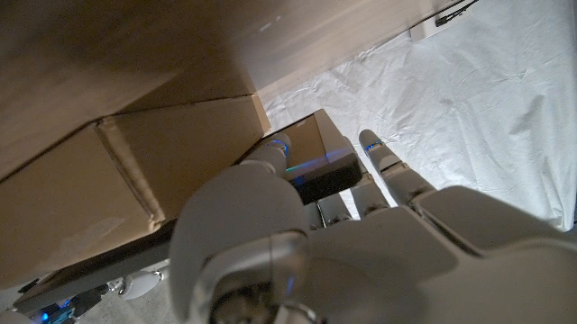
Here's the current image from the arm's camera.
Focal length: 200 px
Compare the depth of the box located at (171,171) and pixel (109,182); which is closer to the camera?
Going with pixel (109,182).
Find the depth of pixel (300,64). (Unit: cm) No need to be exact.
26 centimetres, roughly.
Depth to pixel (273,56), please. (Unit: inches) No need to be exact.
Its depth is about 6 inches.
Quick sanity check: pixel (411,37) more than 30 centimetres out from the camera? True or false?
true
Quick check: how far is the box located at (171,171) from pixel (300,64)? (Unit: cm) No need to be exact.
Looks like 21 centimetres.
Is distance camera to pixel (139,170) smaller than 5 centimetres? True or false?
false
